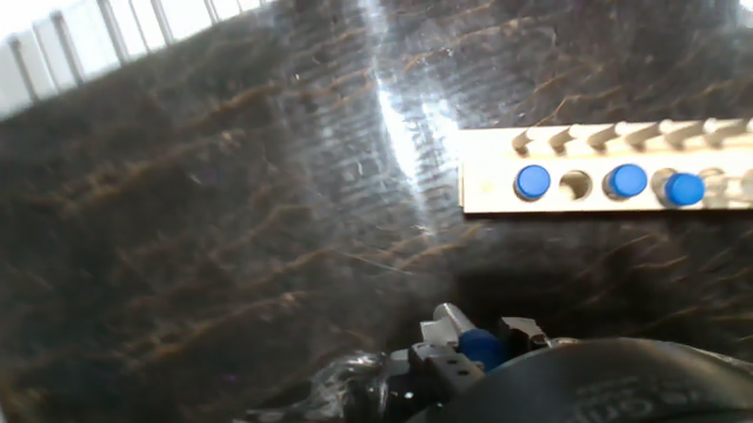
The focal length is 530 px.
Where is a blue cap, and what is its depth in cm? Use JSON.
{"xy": [532, 181], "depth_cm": 33.3}
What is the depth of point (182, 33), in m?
0.459
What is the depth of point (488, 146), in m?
0.431
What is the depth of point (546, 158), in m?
0.426
